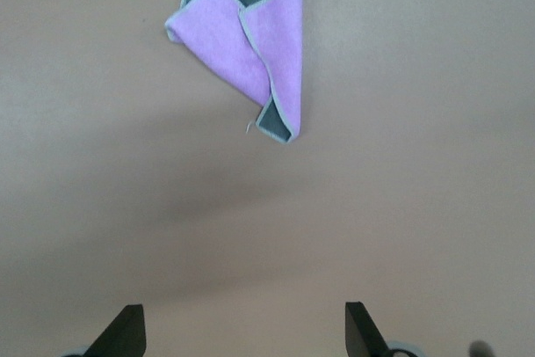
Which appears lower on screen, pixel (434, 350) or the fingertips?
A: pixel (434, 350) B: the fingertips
A
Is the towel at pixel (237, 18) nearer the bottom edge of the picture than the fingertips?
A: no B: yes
A
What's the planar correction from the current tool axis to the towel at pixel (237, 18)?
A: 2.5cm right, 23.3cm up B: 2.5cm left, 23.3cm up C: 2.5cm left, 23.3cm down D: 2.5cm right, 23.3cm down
B
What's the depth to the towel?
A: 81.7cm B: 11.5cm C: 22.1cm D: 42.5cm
D
